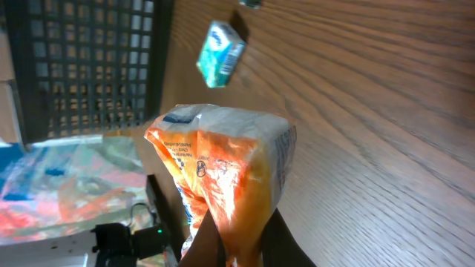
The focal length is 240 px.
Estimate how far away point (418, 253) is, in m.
0.157
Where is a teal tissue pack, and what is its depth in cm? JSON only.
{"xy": [223, 47], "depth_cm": 29.7}
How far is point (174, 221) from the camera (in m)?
0.569
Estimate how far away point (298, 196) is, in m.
0.242
